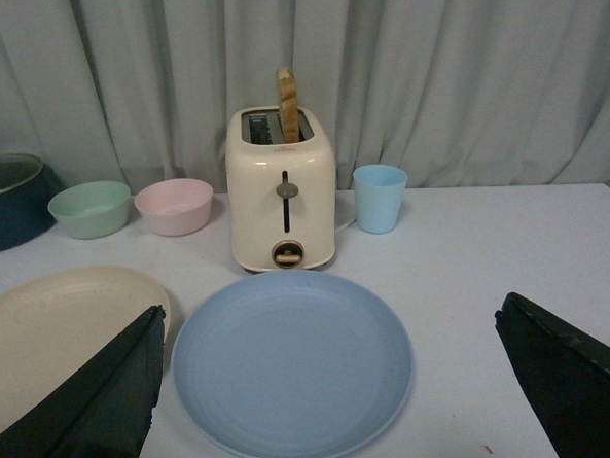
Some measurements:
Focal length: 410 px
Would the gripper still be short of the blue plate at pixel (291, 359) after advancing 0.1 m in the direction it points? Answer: yes
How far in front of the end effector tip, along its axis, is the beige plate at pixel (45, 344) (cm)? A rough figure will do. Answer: 23
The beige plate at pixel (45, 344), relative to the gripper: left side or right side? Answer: left
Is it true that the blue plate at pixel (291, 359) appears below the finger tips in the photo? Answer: yes
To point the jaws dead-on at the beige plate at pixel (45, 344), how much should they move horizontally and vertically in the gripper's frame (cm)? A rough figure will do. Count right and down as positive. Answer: [-26, 26]
